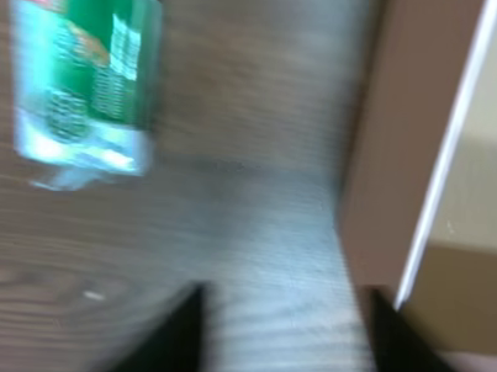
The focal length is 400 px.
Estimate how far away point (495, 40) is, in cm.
20.1
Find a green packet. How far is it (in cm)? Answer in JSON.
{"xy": [85, 19], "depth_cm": 16.9}
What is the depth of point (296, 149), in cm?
21.9
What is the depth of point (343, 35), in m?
0.200
